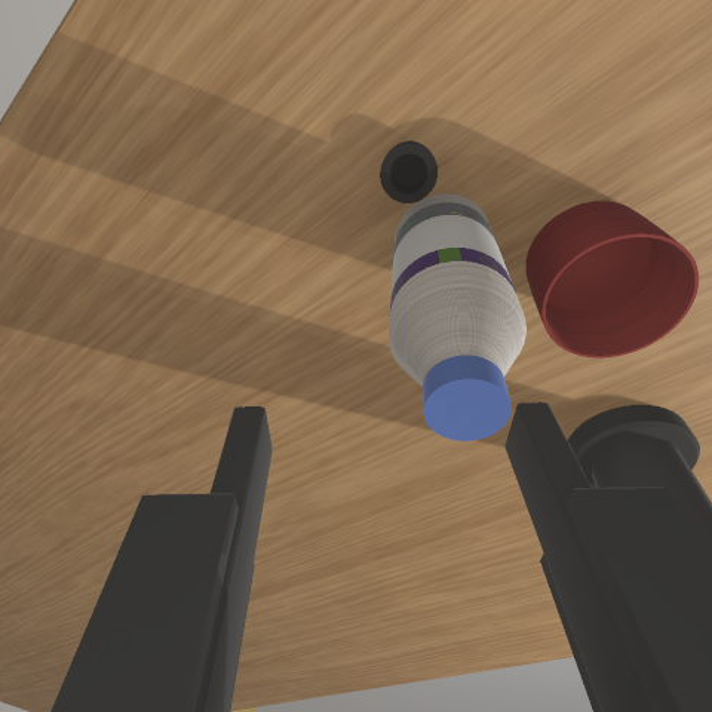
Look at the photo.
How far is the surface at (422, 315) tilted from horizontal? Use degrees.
62°
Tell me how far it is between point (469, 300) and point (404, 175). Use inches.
4.4 inches
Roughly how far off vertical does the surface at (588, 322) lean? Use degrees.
3°
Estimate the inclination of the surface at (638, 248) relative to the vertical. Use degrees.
90°
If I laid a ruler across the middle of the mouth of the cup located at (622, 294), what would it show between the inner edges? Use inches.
2.7 inches
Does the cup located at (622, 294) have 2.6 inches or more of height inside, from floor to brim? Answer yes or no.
no
